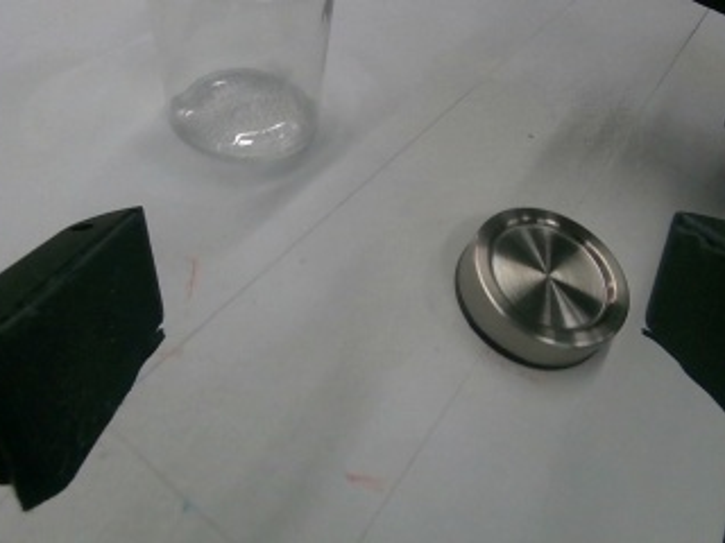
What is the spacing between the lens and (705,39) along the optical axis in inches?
16.09

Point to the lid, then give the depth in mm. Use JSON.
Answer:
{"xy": [542, 281], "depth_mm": 206}

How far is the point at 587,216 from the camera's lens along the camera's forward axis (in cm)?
26.1

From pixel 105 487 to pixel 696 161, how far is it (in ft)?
1.184

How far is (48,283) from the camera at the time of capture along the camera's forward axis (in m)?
0.064

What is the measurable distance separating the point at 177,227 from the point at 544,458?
6.87 inches

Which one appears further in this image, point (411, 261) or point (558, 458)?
point (411, 261)

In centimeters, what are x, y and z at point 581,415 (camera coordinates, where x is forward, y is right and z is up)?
(19.6, 8.8, -5.8)

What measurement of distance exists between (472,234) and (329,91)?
118mm

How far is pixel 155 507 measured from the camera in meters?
0.152

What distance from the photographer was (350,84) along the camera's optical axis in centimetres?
28.5

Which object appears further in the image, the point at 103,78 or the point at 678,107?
the point at 678,107

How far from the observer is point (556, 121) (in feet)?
0.996

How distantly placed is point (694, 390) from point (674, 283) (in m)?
0.172

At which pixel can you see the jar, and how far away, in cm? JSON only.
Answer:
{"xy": [243, 78], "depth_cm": 21.2}

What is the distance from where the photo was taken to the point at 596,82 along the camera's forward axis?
1.105ft

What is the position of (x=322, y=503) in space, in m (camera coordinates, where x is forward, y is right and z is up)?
(0.161, -0.013, -0.076)

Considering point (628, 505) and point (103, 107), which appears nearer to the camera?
point (628, 505)

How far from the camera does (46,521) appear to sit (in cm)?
14.6
